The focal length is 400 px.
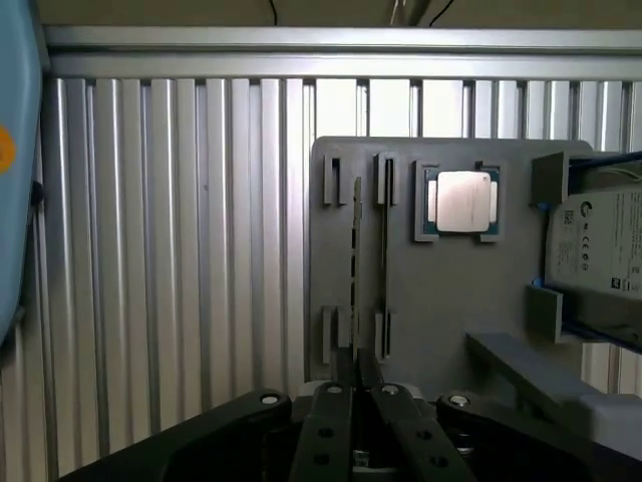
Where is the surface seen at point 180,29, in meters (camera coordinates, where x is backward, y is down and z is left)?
(-0.283, -0.156, 0.101)

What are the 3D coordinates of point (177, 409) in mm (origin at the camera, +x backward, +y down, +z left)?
(-300, 125, 110)

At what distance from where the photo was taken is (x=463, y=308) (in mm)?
292

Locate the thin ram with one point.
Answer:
(356, 252)

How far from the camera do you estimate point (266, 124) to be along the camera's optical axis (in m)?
0.29

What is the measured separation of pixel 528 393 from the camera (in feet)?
0.68

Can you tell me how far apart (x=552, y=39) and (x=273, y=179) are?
23.2 centimetres

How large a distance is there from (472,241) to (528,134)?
92mm

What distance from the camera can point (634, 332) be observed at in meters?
0.21

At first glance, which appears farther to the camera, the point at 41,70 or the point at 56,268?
the point at 56,268

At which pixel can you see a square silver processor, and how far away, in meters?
(461, 201), 0.274 meters

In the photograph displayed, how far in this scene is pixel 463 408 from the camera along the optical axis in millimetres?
98

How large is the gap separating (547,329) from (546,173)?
0.11 meters

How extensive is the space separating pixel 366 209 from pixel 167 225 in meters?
0.15

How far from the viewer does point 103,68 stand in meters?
0.29

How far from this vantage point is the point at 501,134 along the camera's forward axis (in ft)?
0.96

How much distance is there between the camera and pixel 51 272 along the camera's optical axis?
29.4cm
